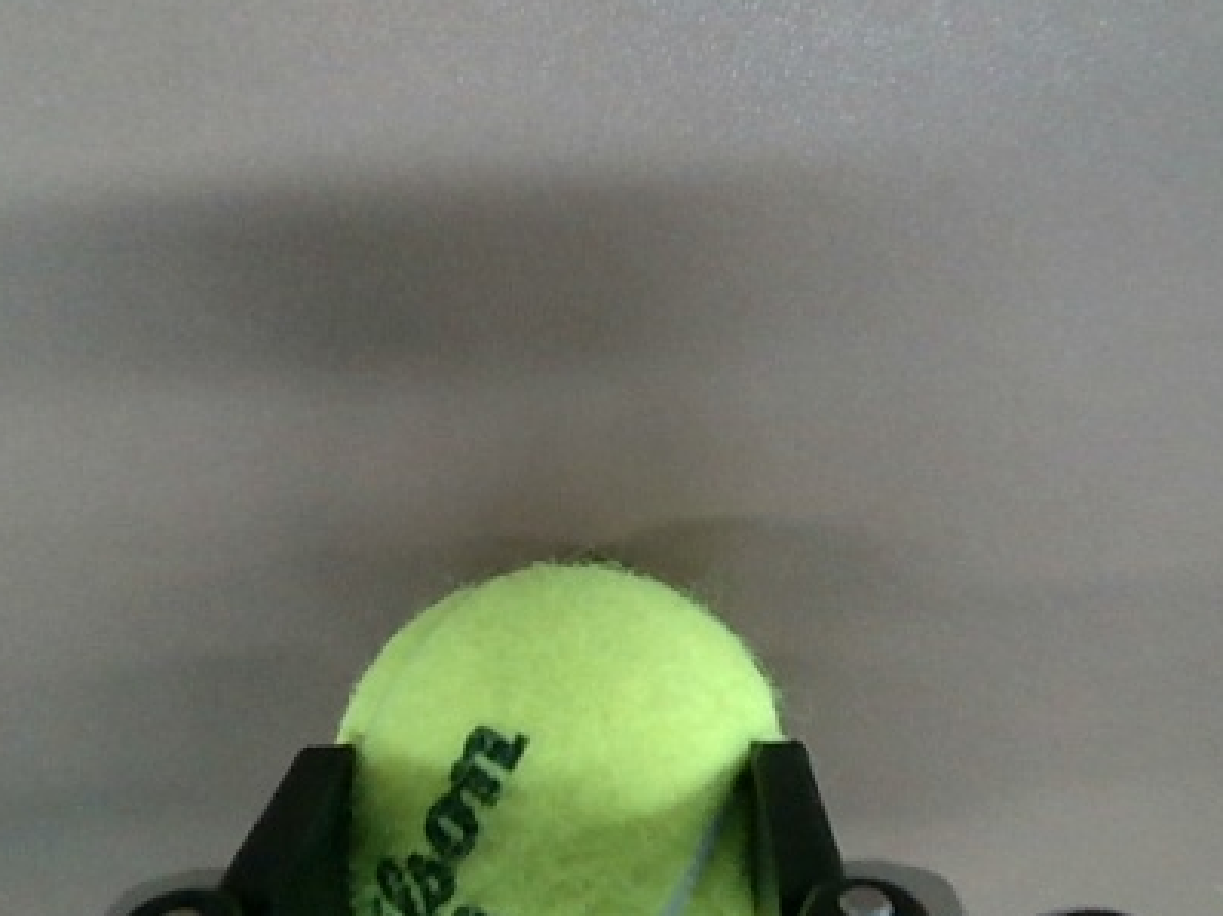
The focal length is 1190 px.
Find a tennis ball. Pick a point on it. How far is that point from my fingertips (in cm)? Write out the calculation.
Where the fingertips would meet: pixel (551, 801), depth ≈ 16.4 cm
Tennis ball: pixel (550, 733), depth ≈ 13.7 cm
Ahead = object depth - fingertip depth = 13.7 - 16.4 = -2.7 cm
Right of the fingertips ≈ 0.2 cm
Down from the fingertips ≈ -1.7 cm
Distance = sqrt(ahead^2 + right^2 + down^2) = sqrt((-2.7)^2 + 0.2^2 + (-1.7)^2) = 3.2 cm
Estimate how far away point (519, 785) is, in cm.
13.5
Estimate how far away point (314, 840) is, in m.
0.135
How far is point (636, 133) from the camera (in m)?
0.171
